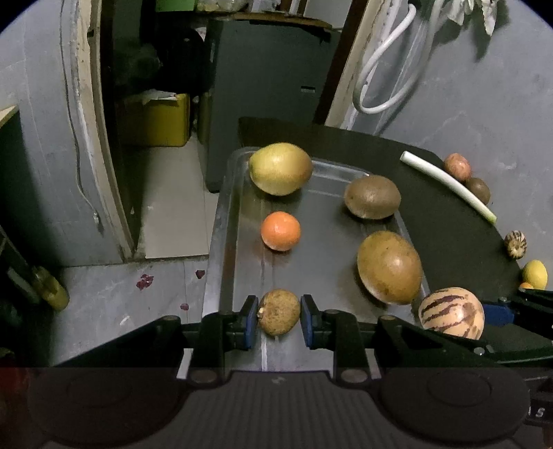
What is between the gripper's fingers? A small round brownish-yellow object
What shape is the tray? Rectangular with rounded corners
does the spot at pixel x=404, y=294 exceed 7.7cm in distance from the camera Yes
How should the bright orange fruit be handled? Grip it gently to avoid bruising
